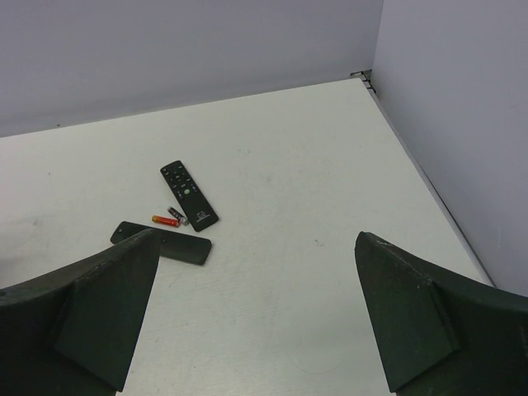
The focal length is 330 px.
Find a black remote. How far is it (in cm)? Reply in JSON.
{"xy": [188, 195], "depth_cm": 50.1}
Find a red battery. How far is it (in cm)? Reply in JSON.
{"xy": [166, 219], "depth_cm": 48.4}
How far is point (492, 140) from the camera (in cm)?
37.6
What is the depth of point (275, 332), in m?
0.373
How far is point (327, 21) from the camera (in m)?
0.620
